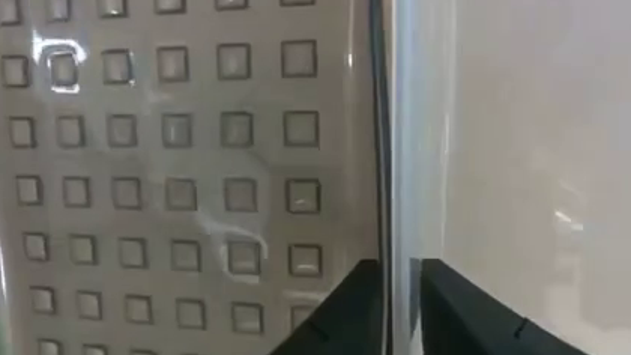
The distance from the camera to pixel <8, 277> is 6.2 in.
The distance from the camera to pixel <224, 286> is 5.4 in.
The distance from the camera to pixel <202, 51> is 5.1 in.
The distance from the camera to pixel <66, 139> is 5.7 in.
